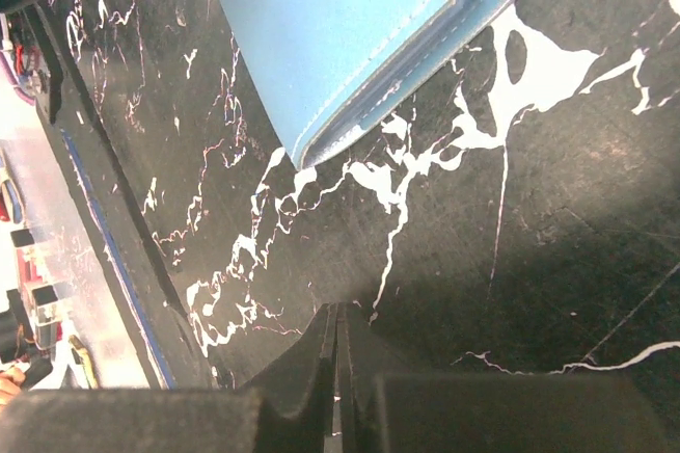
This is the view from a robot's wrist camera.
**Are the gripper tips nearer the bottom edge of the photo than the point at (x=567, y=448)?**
No.

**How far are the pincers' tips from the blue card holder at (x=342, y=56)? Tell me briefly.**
I'd put it at 3.2 inches.

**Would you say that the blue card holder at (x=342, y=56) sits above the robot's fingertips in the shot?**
Yes.

